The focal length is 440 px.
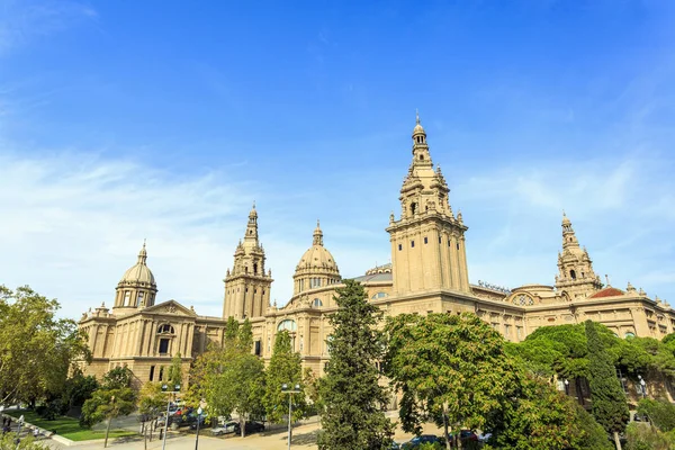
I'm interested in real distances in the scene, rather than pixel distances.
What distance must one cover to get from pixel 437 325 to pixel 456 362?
3155 millimetres

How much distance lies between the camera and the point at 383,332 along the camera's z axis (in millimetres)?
34938

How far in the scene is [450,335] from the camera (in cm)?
3052

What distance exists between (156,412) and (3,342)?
618 inches

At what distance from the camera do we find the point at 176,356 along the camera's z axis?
246 ft

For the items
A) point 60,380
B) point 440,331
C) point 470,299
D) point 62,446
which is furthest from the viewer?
point 470,299

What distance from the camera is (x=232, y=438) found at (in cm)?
4344

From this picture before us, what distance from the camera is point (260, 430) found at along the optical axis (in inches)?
1796

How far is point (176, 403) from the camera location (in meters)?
52.4

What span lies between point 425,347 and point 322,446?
9972mm

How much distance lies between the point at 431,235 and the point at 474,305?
11819 mm

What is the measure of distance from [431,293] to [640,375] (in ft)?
83.4

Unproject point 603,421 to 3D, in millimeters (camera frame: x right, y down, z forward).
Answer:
(22278, 16437, 36438)

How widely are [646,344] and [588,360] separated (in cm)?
1524

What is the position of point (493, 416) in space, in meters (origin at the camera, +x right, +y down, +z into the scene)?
(10.69, 13.16, 29.86)

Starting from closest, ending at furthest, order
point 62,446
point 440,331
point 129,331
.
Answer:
point 440,331
point 62,446
point 129,331

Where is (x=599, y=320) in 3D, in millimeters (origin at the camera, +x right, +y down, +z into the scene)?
(40008, 14540, 66562)

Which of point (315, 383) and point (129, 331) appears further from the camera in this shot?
point (129, 331)

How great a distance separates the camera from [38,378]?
4516 centimetres

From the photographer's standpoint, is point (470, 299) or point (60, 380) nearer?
point (60, 380)

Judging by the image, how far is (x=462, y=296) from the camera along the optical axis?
58500 mm

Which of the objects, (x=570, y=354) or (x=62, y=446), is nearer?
(x=62, y=446)

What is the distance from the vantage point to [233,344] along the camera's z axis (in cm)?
6400
